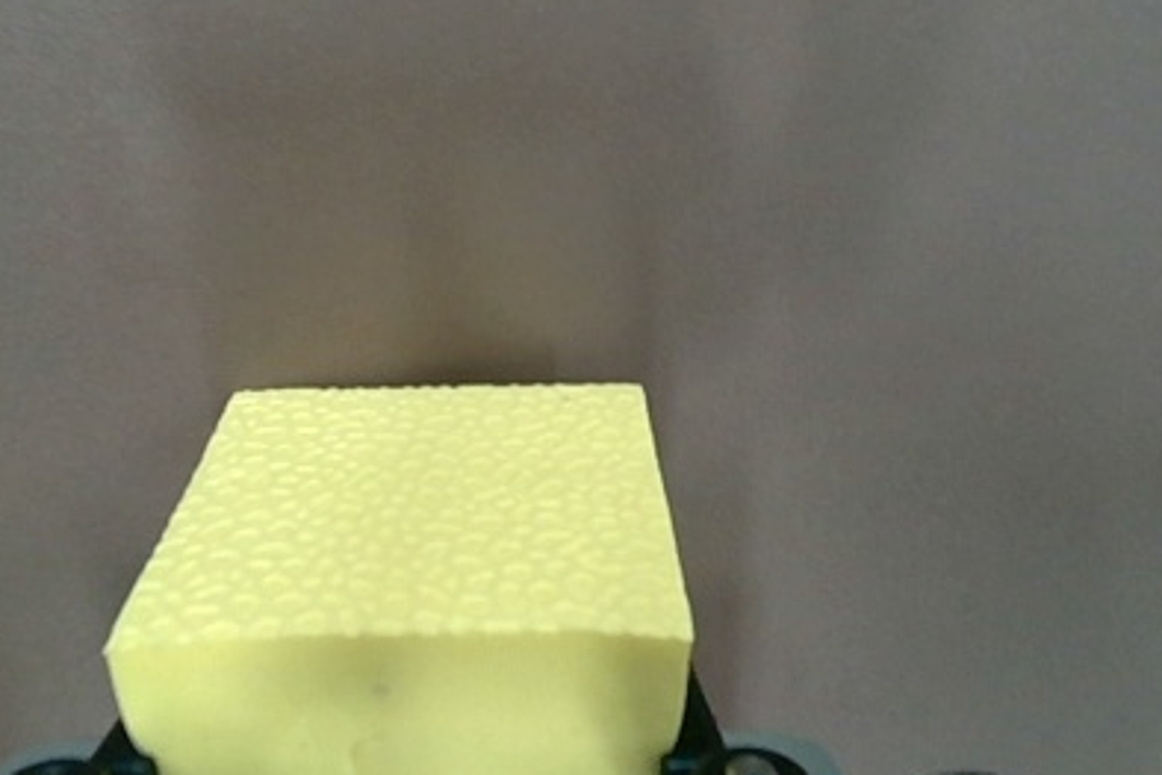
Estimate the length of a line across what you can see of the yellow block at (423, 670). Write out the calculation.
True span ~ 5.7 cm
Opposite edges: (110, 670), (685, 670)
Span in the image = 685 - 110 = 575 px
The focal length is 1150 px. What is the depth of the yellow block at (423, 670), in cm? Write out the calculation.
Distance = focal length * true span / span in the image = 1150 * 5.7 / 575 = 11.4 cm
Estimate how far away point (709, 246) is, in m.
0.17
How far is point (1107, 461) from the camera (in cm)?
19.2
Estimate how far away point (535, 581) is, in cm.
11.9
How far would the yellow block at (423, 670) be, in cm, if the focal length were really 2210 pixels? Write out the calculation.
Distance = focal length * true span / span in the image = 2210 * 5.7 / 575 = 21.9 cm
